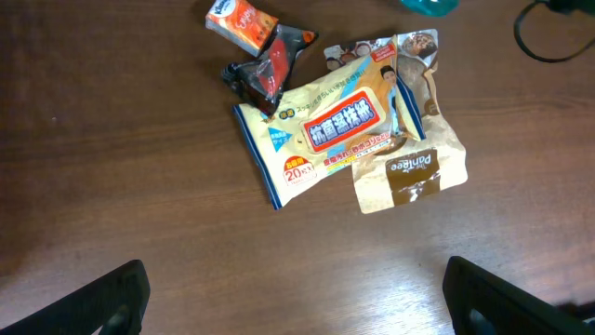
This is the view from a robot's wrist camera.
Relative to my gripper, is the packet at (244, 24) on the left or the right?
left
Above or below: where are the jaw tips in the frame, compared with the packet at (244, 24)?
below
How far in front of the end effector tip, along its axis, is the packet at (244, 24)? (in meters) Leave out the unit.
0.326
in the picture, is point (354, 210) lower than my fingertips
no
